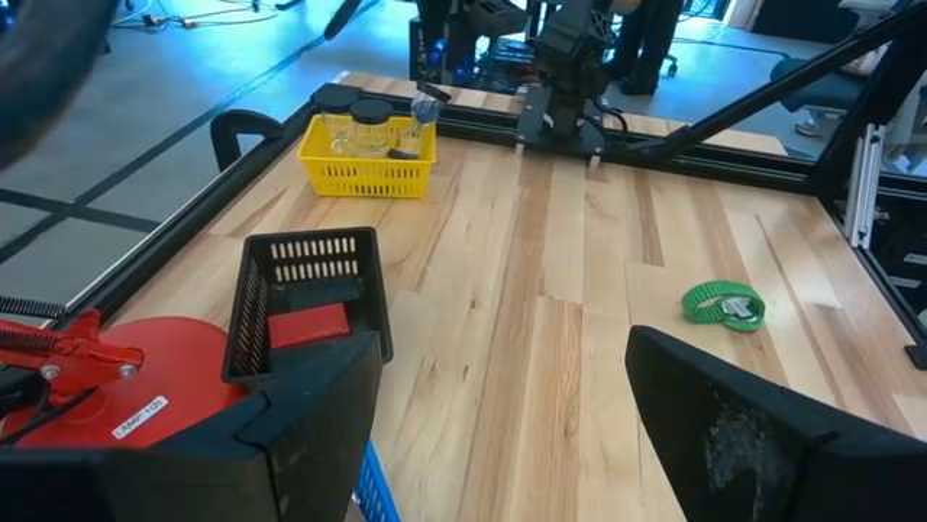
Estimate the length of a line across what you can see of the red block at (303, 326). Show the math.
Physical span ≈ 6.1 cm
Edge pixels: (269, 333), (346, 319)
Apparent span = √((346 - 269)² + (333 - 319)²) = 78 px
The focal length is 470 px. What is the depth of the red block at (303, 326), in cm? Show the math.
Distance = focal length × physical span / apparent span = 470 × 6.1 / 78 = 36.8 cm
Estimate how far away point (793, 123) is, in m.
2.52
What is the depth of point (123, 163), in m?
2.14
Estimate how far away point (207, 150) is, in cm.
226.6
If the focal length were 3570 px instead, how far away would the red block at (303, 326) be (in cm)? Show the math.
Distance = focal length × physical span / apparent span = 3570 × 6.1 / 78 = 279.2 cm
